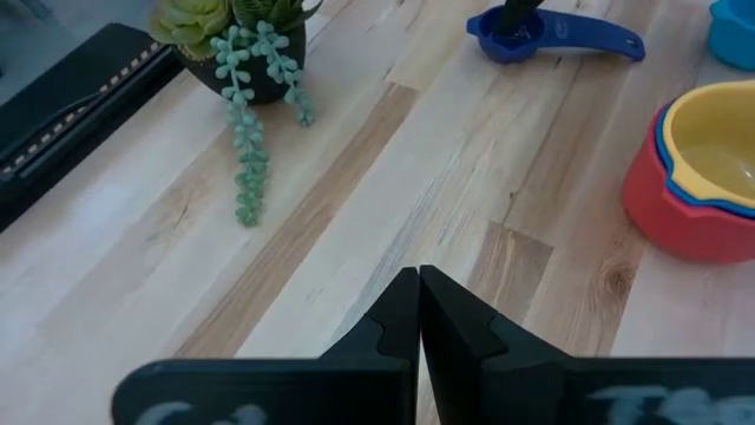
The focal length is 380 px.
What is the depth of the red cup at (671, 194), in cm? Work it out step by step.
Physical size: about 6.9 cm
Edges: (637, 155), (730, 262)
Size in pixels = sqrt((730 - 637)^2 + (262 - 155)^2) = 142 px
Distance from the camera = focal length * physical size / size in pixels = 380 * 6.9 / 142 = 18.5 cm
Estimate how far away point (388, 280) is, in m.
0.230
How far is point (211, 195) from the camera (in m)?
0.281
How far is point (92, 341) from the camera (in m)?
0.236
